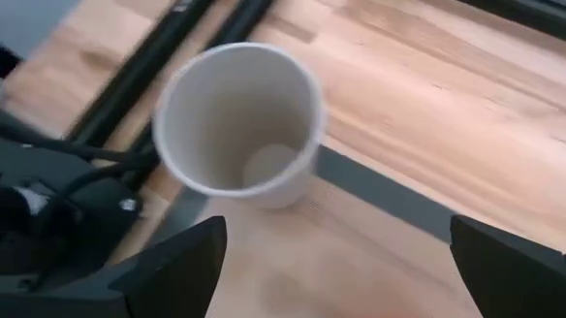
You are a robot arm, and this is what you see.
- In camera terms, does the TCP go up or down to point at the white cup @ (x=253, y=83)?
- up
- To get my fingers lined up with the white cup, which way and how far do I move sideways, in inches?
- 1.8 in left
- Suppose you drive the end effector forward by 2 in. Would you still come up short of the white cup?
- yes
